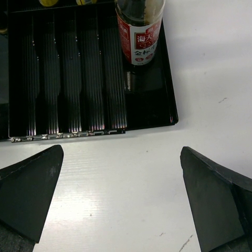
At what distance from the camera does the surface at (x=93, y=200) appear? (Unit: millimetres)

398 mm

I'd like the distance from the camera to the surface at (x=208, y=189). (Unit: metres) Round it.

0.10 m

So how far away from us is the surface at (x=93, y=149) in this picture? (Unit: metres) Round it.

0.41 m

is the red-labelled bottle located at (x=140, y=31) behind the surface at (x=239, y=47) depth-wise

nope

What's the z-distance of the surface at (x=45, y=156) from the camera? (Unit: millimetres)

123 mm

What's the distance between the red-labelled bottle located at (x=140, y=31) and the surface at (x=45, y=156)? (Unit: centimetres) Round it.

22 cm

